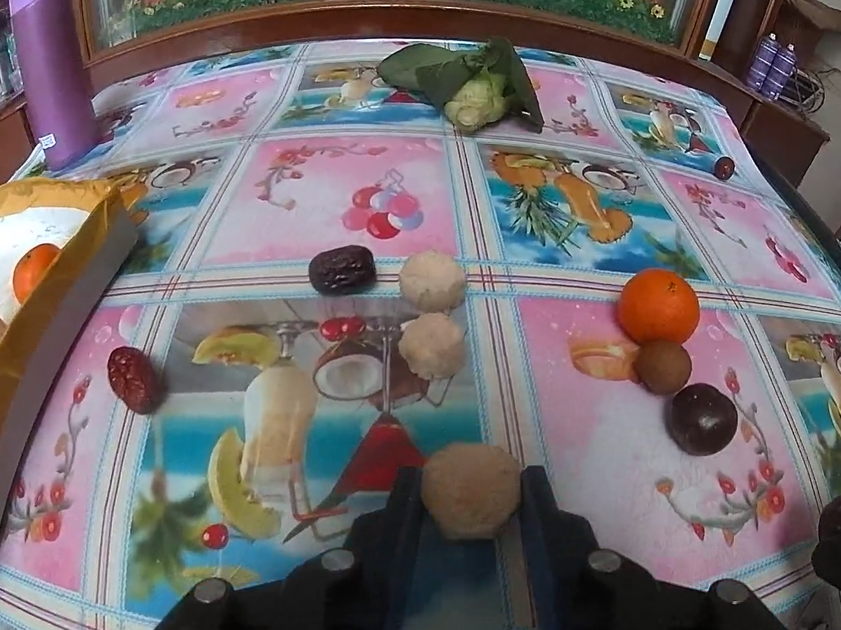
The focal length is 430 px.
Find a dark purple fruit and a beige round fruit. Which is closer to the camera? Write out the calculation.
Dark purple fruit: at (703, 418), depth: about 13.8 cm
Beige round fruit: at (470, 492), depth: about 11.2 cm
Compare the depths: 11.2 < 13.8
Closer to the camera: beige round fruit
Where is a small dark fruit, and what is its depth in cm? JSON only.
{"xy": [724, 167], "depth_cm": 29.7}
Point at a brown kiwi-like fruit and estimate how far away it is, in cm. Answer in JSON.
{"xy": [663, 366], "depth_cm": 15.0}
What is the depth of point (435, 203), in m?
0.21
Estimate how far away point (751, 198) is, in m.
0.30
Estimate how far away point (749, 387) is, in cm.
17.4
